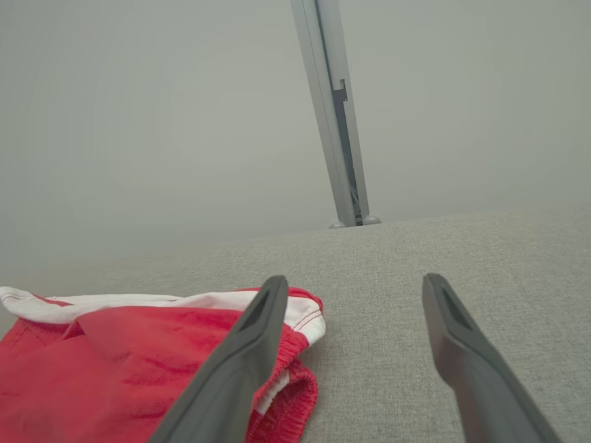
Compared to pixel (517,192), how much farther from the lens is pixel (55,162)? Reply in plain English.
From the viewpoint, pixel (55,162) is farther than pixel (517,192) by approximately 18.3 centimeters.
